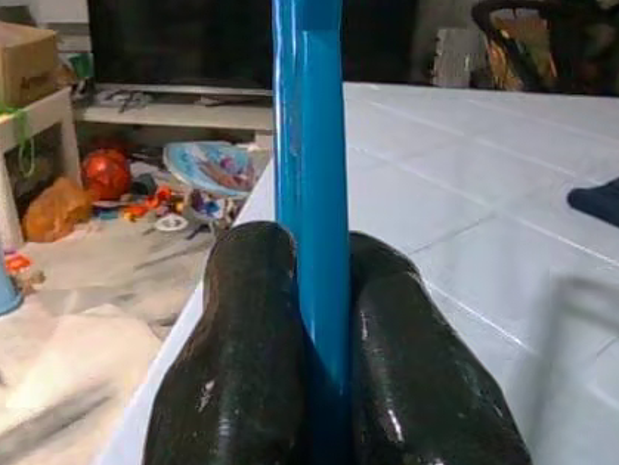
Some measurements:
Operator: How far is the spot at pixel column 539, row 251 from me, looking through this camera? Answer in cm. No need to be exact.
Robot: Close to 35 centimetres.
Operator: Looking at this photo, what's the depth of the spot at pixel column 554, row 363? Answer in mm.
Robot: That's 258 millimetres.
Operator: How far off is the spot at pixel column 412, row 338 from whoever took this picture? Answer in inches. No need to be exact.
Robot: About 3 inches from the camera.
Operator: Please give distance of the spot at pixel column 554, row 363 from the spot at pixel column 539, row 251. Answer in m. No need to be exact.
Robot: roughly 0.11 metres
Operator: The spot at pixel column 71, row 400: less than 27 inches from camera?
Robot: No.
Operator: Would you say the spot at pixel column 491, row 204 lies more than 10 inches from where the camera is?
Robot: Yes.
